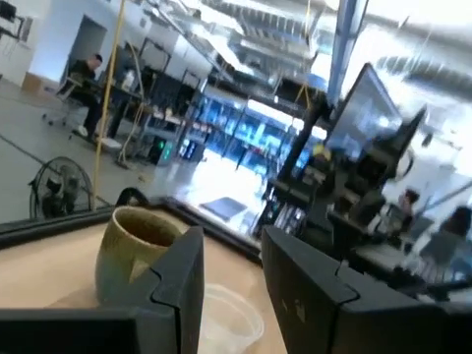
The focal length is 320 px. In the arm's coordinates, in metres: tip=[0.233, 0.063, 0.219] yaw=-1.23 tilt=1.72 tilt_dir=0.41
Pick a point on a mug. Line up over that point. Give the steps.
Mug: at (136, 247)
Going straight down, the gripper lands: below the image
Error right in the image: about -0.035 m
Error up in the image: about 0.235 m
Image right, in the arm's axes = (cos(yaw), sin(yaw)) = (cos(-1.23), sin(-1.23)) = (0.334, -0.942)
Image up, in the arm's axes = (-sin(yaw), cos(yaw)) = (0.942, 0.334)
Move = error right * image right + error up * image up = -0.035 * (0.334, -0.942) + 0.235 * (0.942, 0.334) = (0.210, 0.111) m
Target = tip + move = (0.233, 0.063) + (0.210, 0.111) = (0.443, 0.174) m
Distance to move = sqrt(0.210^2 + 0.111^2) = 0.238 m
Lined up already (within 0.02 m)? 0.238 >= 0.02, so no
